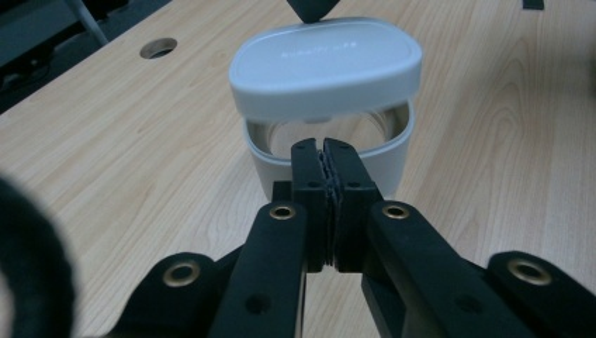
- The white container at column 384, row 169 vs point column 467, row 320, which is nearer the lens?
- point column 467, row 320
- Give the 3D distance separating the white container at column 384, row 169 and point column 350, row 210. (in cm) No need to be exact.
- approx. 9 centimeters
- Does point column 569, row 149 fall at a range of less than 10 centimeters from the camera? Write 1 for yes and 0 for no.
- 0
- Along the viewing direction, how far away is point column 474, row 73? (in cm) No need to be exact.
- approx. 30 centimeters
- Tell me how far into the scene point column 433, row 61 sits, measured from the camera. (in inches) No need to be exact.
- approx. 12 inches
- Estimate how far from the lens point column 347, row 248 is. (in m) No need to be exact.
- approx. 0.09 meters
